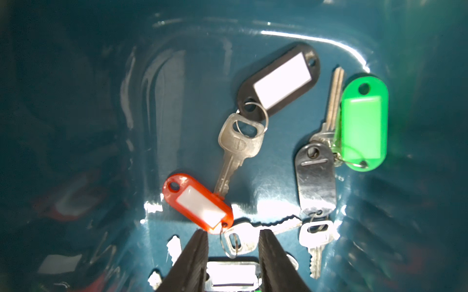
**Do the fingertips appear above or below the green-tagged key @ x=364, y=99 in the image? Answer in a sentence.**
In the image, the fingertips are below the green-tagged key @ x=364, y=99.

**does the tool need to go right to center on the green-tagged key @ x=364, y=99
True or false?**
true

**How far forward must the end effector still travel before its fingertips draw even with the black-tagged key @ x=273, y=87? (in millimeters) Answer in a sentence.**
Along the gripper's pointing direction, the black-tagged key @ x=273, y=87 lies ahead of the fingertips by 26 mm.

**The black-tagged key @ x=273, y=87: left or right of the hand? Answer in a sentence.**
Relative to the end effector, the black-tagged key @ x=273, y=87 falls on the right.

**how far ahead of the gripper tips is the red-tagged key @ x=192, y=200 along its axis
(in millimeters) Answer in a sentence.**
Ignoring sideways offset, the red-tagged key @ x=192, y=200 is ahead of the fingertips along the approach axis by 12 mm.

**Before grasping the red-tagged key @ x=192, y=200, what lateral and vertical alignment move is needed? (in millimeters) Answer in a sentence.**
You point straight at the red-tagged key @ x=192, y=200 after moving 24 mm left and 16 mm up.

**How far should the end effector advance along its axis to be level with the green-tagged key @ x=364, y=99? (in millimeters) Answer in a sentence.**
Along where the gripper points, the separation between its tips and the green-tagged key @ x=364, y=99 is 27 mm.

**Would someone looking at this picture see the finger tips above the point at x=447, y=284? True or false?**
True.

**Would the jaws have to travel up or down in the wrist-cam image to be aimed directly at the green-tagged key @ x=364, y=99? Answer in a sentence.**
Going by the hand-eye camera, the hand must shift toward the green-tagged key @ x=364, y=99 up.

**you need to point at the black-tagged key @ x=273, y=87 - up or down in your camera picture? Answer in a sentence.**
Aiming the end effector at the black-tagged key @ x=273, y=87 requires, in the camera image, a move up.

